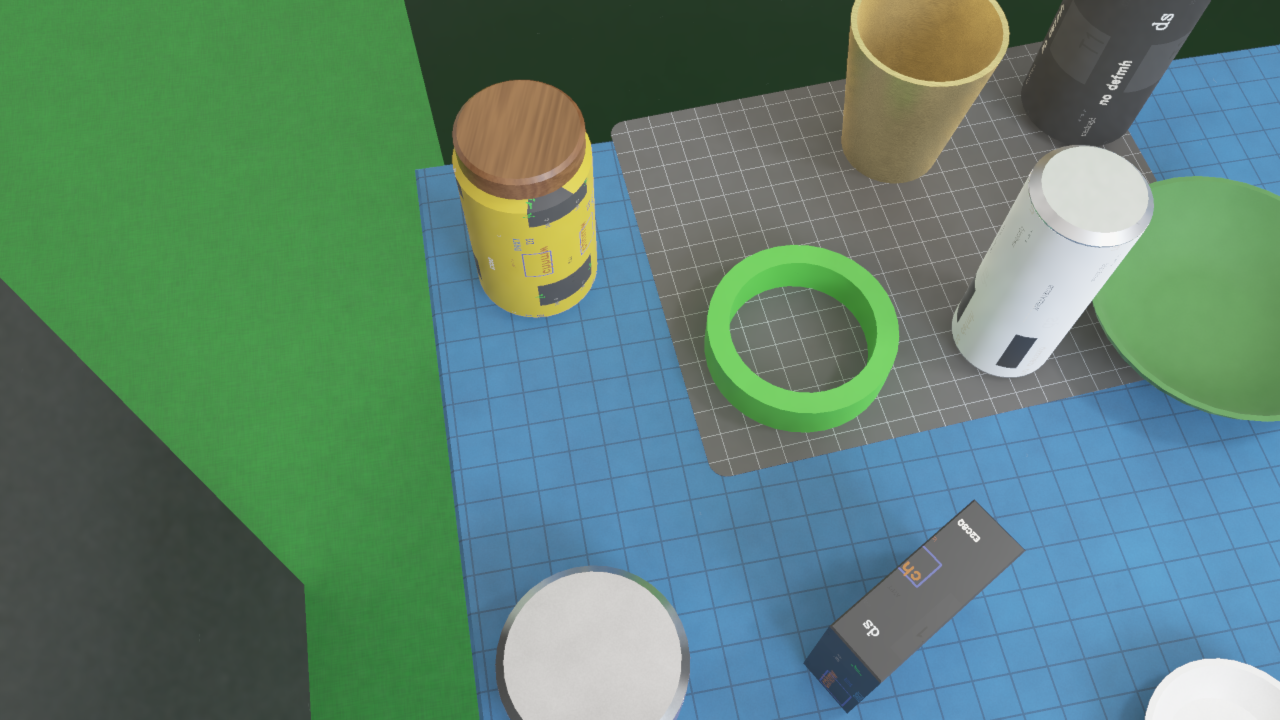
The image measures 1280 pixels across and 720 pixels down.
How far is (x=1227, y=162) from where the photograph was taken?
0.639 metres

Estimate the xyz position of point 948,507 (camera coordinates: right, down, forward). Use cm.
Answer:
(15.3, 7.3, 54.1)

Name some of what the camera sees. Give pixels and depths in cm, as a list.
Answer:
- cup [905, 109]: 55.9 cm
- bowl [1203, 298]: 59.1 cm

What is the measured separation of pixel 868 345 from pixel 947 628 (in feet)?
0.495

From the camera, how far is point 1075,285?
485 mm

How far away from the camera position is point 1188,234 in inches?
23.63

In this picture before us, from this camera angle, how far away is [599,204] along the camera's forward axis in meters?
0.621

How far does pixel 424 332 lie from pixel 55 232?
1.797ft

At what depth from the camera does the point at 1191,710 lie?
1.620ft

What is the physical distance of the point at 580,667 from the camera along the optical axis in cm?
46.9

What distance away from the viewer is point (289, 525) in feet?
4.343

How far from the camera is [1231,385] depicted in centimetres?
56.8

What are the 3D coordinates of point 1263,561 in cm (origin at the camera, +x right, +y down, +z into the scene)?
(30.4, 9.8, 53.0)

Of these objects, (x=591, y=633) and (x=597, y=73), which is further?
(x=597, y=73)

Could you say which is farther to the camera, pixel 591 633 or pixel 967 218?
pixel 967 218

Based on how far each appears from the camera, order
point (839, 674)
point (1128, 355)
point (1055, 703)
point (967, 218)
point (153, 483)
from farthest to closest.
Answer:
point (153, 483)
point (967, 218)
point (1128, 355)
point (1055, 703)
point (839, 674)

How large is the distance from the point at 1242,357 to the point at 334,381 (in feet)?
3.612

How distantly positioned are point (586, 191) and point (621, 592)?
0.186 metres
